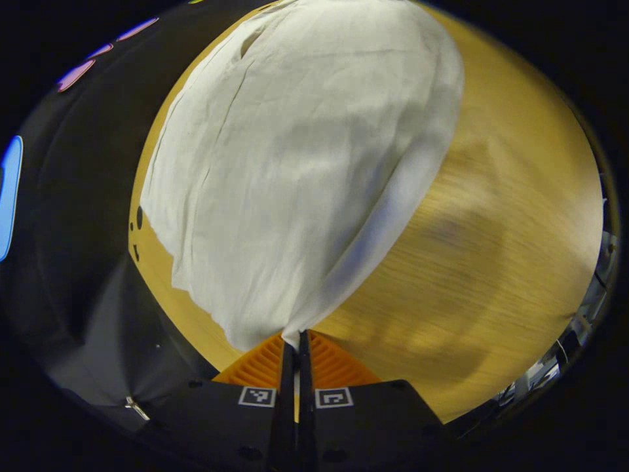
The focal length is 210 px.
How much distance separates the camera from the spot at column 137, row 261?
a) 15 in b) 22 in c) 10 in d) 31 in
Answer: a)
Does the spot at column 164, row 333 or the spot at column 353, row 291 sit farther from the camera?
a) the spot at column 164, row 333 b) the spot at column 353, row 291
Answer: a)
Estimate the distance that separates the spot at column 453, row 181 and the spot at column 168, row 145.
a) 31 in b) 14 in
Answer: b)
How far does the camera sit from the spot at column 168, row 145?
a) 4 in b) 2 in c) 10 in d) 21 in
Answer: c)
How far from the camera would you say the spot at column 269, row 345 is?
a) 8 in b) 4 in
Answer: b)
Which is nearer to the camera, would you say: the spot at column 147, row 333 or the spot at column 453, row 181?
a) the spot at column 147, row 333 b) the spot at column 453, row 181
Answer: b)
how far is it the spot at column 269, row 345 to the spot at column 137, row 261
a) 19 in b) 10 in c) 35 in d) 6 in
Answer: a)
